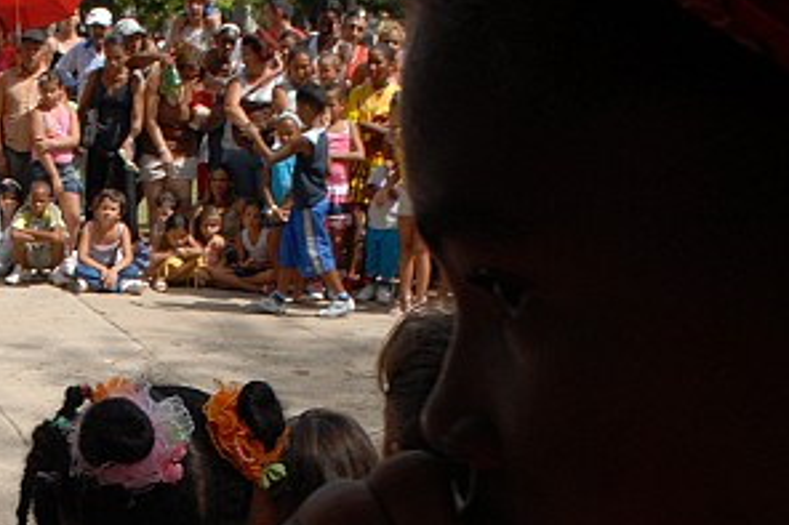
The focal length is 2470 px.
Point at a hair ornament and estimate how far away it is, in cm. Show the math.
Pixel: (161, 446)
Endpoints: (67, 435), (187, 441)
Apparent size = √((187 − 67)² + (441 − 435)²) = 120 px
Real size ≈ 10.0 cm
Distance = focal length × real size ÷ apparent size = 2470 × 10.0 ÷ 120 = 205.8 cm
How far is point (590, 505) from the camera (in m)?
1.01
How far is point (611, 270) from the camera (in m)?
0.99
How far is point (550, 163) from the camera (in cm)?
99.8
